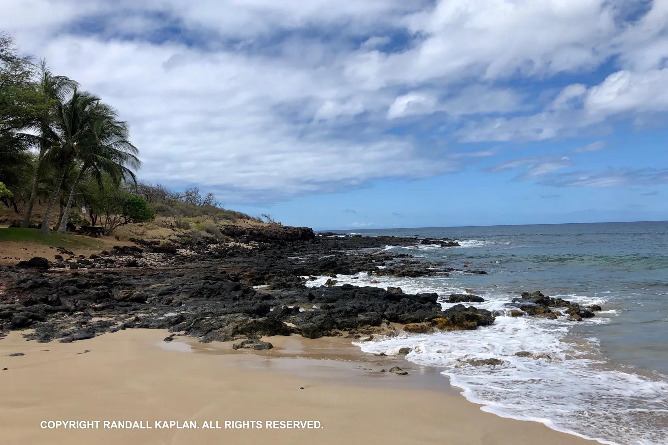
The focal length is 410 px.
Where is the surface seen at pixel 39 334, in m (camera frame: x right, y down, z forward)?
(-5.43, 2.07, 7.64)

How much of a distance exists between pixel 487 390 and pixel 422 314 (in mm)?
4843

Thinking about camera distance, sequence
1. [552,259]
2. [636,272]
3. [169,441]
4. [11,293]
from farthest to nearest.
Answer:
[552,259]
[636,272]
[11,293]
[169,441]

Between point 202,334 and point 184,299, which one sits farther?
point 184,299

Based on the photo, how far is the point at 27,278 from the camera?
43.1 ft

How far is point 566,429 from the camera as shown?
4141 mm

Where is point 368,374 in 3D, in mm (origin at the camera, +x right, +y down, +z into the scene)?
(482, 2146, 5836)

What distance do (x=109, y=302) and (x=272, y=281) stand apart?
7043mm

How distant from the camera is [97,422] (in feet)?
12.4

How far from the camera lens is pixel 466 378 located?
18.9 ft

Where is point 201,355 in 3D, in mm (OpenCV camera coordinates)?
(-2112, 2118, 6602)

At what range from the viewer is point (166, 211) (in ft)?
172

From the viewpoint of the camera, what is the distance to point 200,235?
3875 cm

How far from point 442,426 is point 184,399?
2708 millimetres

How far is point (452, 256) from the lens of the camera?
33625 mm

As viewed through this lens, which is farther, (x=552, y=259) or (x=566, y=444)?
(x=552, y=259)

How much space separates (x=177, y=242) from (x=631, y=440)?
3328cm

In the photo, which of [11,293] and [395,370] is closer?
[395,370]

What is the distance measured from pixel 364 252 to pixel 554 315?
92.4 ft

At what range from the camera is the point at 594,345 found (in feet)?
25.9

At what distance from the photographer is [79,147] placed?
25750 millimetres

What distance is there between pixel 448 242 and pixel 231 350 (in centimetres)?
5143

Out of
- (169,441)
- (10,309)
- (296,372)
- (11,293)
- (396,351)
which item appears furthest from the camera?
(11,293)
